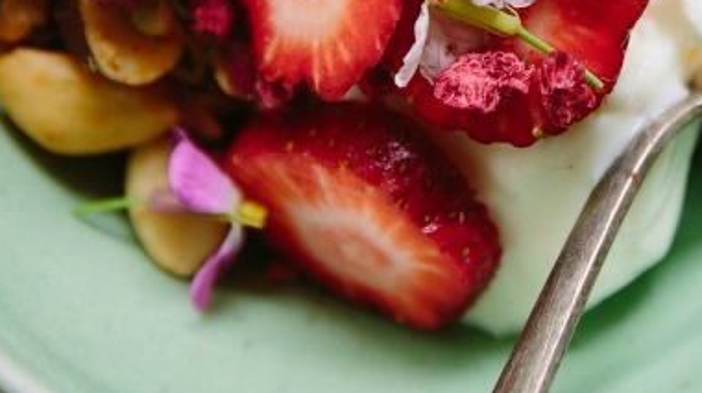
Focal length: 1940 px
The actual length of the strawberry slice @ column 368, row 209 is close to 3 cm.
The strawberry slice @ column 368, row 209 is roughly 2 cm across.
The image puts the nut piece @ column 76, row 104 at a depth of 23 cm.
